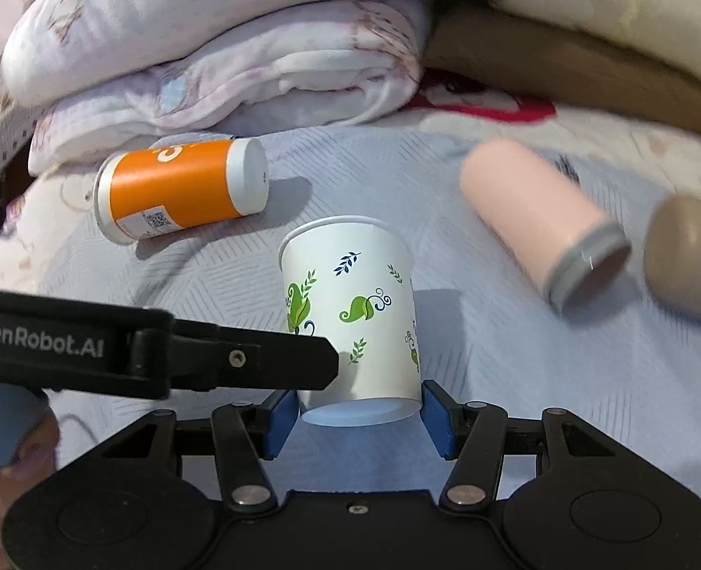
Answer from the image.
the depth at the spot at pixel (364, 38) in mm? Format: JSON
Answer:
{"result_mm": 282}
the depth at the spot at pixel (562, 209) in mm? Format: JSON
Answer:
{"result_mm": 163}
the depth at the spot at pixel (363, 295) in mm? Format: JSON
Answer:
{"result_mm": 128}
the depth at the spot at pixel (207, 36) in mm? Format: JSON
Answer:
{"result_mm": 314}
